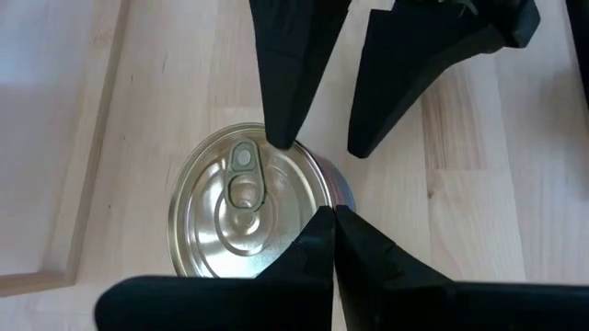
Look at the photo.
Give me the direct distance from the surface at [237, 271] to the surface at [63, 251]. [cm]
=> 14.2
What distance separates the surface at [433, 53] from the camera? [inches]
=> 4.7
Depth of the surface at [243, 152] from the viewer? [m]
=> 0.119
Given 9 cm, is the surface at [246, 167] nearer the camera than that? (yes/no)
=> No
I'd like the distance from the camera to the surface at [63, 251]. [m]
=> 0.185
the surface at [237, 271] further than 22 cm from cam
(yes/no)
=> No
